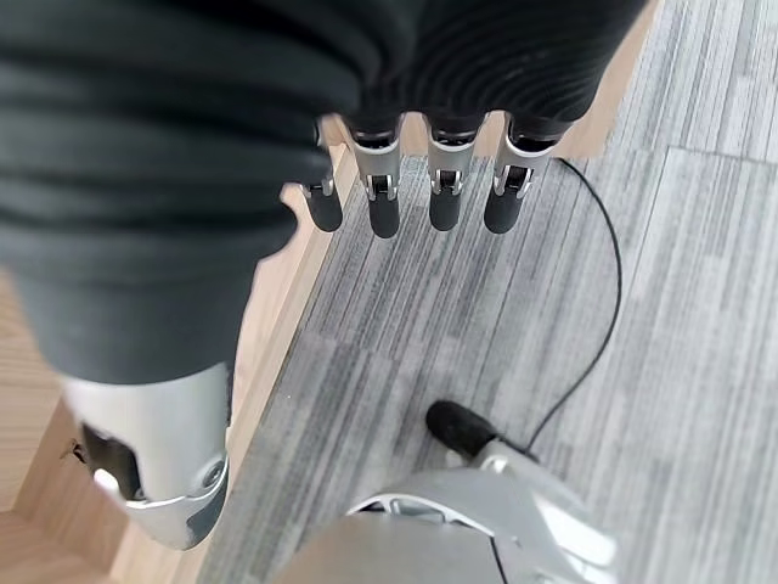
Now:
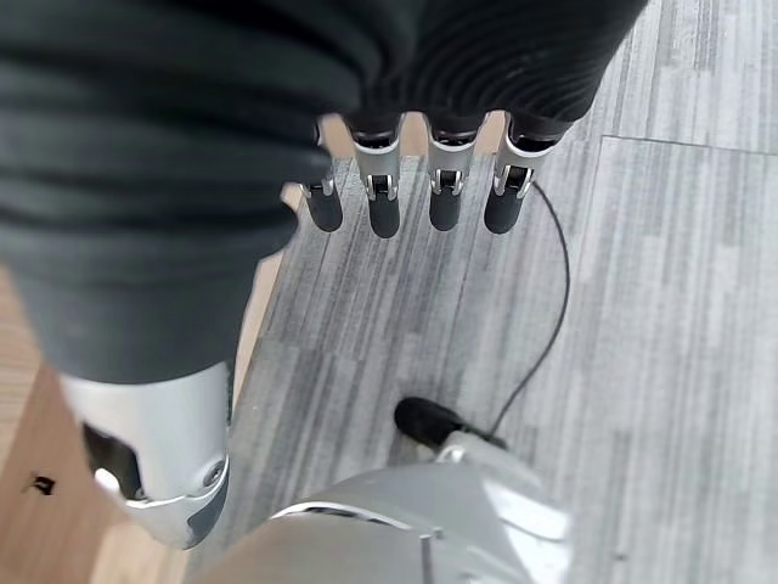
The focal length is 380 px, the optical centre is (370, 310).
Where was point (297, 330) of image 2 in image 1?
[336, 323]
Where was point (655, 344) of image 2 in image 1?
[707, 372]
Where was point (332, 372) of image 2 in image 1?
[367, 369]
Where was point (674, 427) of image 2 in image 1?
[718, 459]
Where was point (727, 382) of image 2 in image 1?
out of view
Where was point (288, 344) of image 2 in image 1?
[326, 337]
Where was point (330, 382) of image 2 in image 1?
[363, 379]
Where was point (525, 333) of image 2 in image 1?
[569, 348]
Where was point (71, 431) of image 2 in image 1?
hidden
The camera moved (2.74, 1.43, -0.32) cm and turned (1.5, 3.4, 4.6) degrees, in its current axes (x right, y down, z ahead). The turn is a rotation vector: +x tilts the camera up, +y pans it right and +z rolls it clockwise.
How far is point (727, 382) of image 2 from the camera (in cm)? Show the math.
Match in image 1: out of view, so can't triangulate
Depth ≈ 54.7 cm
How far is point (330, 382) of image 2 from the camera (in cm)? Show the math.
Match in image 1: (363, 379)
Lens distortion: small
Corrected for the turn = (363, 379) rotated by (-1.5, -3.4, -4.6) degrees = (346, 391)
Parallax in x = 346 − 330 = 16 px
Pixels from centre = 346 − 370 = -24 px
Depth = (focal length × move right − pixels from centre × move ahead) / parallax = (380 × 2.74 − (-24) × (-0.32)) / 16 = (1041.2 − 7.68) / 16 = 1033.52 / 16 = 64.6 cm
